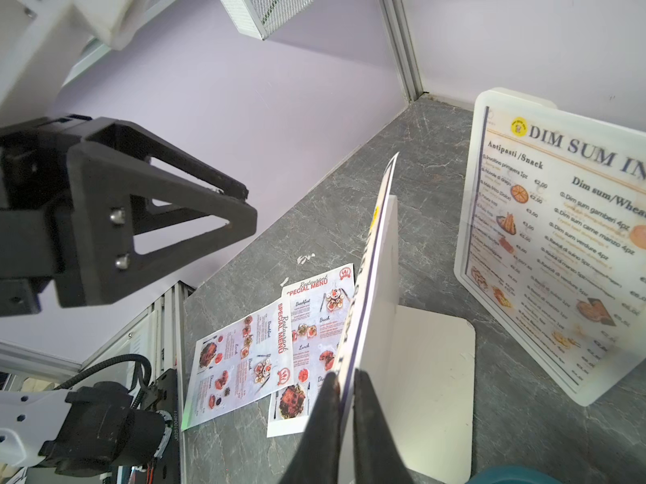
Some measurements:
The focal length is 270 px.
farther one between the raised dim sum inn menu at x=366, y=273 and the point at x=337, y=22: the point at x=337, y=22
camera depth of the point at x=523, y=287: 23.5cm
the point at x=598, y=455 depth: 20.9cm
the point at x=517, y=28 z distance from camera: 36.7cm
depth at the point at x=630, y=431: 20.6cm
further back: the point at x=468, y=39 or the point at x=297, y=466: the point at x=468, y=39
